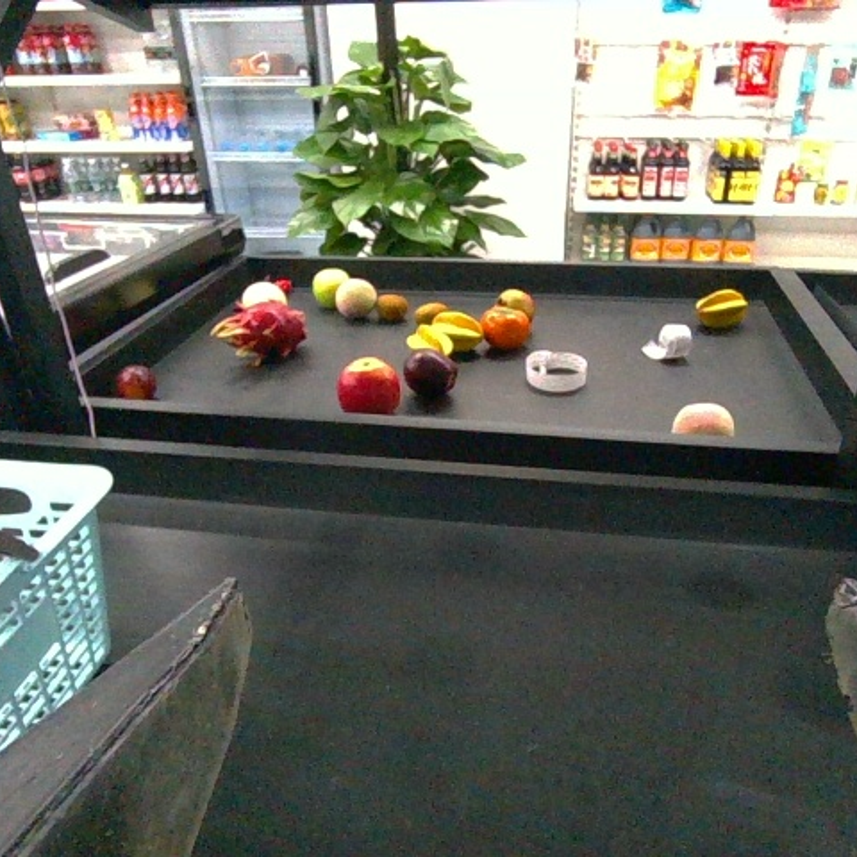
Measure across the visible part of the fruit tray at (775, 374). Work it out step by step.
Real size: about 119.1 cm
Opposite edges: (111, 336), (845, 378)
Size in the image = sqrt((845 - 111)^2 + (378 - 336)^2) = 735 px
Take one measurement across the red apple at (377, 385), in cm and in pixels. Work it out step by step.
Real size: about 9.1 cm
Opposite edges: (338, 385), (399, 385)
Size in the image = 399 - 338 = 61 px
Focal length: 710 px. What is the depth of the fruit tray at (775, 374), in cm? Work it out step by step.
Distance from the camera = focal length * real size / size in the image = 710 * 119.1 / 735 = 115.0 cm
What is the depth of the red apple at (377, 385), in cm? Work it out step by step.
Distance from the camera = focal length * real size / size in the image = 710 * 9.1 / 61 = 105.9 cm
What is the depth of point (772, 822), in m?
0.518
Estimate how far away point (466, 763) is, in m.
0.567
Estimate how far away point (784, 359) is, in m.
1.212
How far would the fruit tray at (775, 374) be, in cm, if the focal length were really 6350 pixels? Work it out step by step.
Distance from the camera = focal length * real size / size in the image = 6350 * 119.1 / 735 = 1029.0 cm
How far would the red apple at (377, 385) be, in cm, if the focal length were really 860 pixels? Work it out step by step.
Distance from the camera = focal length * real size / size in the image = 860 * 9.1 / 61 = 128.3 cm
